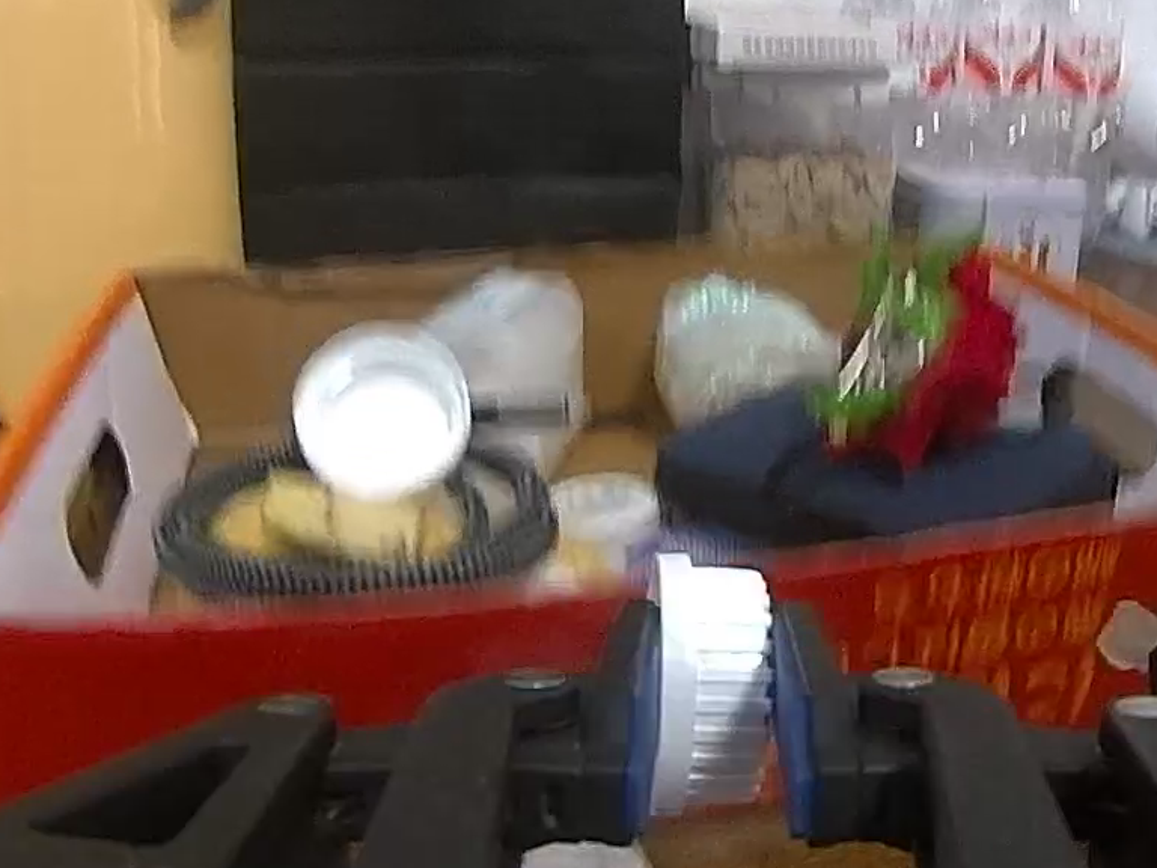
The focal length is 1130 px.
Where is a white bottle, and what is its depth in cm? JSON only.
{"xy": [383, 409], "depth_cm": 25.4}
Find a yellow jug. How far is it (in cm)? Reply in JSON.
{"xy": [89, 24], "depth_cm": 36.0}
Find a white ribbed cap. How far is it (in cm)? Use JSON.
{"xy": [714, 687], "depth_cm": 13.6}
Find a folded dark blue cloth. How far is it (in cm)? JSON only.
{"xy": [880, 484], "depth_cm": 27.3}
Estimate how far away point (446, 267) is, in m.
0.391
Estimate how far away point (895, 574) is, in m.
0.208
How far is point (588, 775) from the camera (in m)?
0.099
